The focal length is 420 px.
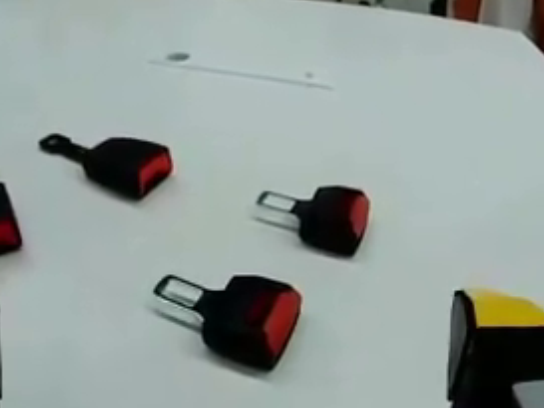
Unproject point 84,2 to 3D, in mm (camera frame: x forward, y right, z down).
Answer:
(1033, -542, -574)

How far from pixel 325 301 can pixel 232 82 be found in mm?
391

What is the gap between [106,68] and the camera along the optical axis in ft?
1.968

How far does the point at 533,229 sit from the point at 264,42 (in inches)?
23.12

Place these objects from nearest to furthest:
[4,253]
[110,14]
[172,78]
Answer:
[4,253], [172,78], [110,14]

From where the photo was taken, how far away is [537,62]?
0.775 m

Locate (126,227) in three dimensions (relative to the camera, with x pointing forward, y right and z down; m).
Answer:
(0.321, -0.114, 0.022)

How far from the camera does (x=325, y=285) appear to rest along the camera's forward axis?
11.44 inches

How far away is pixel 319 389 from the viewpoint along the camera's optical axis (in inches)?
8.87

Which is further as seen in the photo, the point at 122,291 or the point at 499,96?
the point at 499,96

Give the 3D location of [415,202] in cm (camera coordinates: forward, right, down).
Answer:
(37.1, 13.1, 0.3)

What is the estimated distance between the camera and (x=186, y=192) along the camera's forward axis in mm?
365

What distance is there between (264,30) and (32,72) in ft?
1.551

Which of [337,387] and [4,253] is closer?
[337,387]

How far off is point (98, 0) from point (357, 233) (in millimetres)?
1100

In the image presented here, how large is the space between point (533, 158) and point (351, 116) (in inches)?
9.44

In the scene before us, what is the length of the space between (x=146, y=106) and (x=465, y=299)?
47.1cm

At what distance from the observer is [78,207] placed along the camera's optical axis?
333mm

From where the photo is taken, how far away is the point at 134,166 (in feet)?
1.120

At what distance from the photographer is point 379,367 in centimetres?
23.8

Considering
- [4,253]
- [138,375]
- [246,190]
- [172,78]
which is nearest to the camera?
[138,375]

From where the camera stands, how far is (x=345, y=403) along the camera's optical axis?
8.58 inches

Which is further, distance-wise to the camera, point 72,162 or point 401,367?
point 72,162
